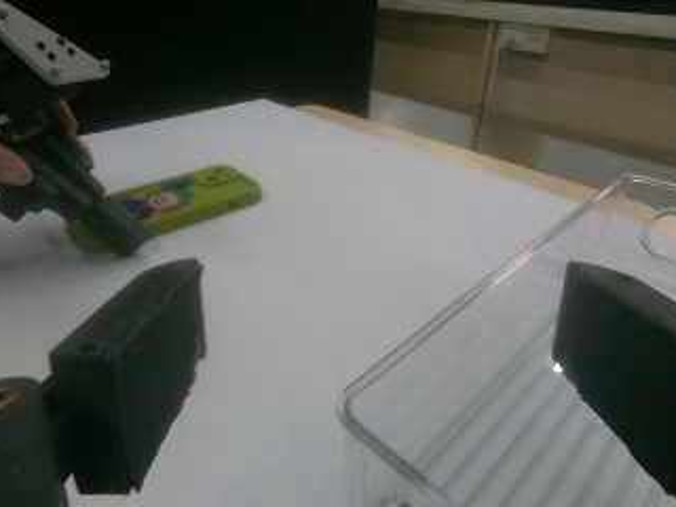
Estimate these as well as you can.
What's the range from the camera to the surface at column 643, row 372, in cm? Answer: 7.5
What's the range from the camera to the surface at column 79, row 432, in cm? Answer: 6.5
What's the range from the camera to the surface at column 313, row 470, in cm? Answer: 19.5
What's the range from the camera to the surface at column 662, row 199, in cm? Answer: 27.5
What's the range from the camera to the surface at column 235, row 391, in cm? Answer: 23.0
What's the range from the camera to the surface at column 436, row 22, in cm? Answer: 179.0
